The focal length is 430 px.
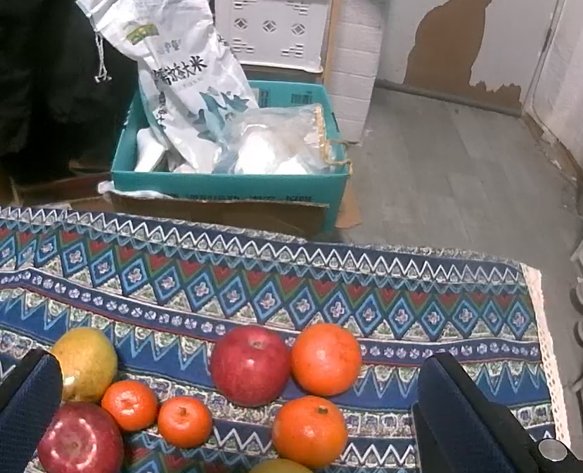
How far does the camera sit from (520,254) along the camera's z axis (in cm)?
110.1

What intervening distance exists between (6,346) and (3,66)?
1.578ft

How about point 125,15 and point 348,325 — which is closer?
point 348,325

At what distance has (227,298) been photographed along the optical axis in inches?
17.61

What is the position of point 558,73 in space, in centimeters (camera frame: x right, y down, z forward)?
(111.8, -65.6, 144.8)

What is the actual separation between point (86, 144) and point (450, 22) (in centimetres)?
138.6

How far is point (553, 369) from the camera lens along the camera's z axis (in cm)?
40.0

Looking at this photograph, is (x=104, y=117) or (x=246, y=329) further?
(x=104, y=117)

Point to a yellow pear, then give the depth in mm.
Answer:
(85, 362), 311 mm

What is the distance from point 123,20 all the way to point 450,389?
0.629 meters

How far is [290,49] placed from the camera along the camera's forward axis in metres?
0.781

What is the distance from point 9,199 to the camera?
97.0 centimetres

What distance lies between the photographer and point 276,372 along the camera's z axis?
1.141ft

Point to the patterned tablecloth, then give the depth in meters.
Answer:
(329, 274), 0.463 meters

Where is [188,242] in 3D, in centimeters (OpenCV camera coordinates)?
(-11.3, 0.7, 46.8)

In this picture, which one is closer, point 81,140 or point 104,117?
point 104,117

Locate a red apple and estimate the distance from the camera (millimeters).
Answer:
(81, 445), 263 millimeters

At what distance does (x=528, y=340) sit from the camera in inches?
16.71

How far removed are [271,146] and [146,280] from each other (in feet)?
1.004

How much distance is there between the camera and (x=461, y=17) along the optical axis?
1437 mm
